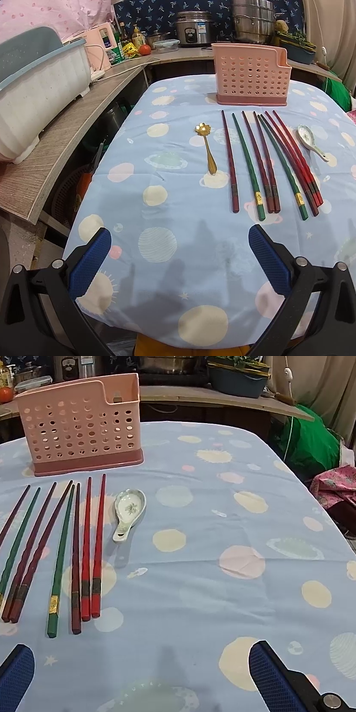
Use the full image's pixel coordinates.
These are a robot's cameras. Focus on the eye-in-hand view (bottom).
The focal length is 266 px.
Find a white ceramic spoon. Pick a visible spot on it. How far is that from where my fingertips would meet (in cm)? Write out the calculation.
Where the fingertips would meet: pixel (145, 646), depth ~ 12.9 cm
White ceramic spoon: pixel (127, 512), depth ~ 30.8 cm
Ahead = object depth - fingertip depth = 30.8 - 12.9 = 17.9 cm
Right of the fingertips ~ -1.9 cm
Down from the fingertips ~ -10.8 cm
Distance = sqrt(ahead**2 + right**2 + down**2) = sqrt(17.9**2 + (-1.9)**2 + (-10.8)**2) = 21.0 cm
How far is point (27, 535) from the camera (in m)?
0.296
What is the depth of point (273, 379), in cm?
90.1
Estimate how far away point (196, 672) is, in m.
0.185
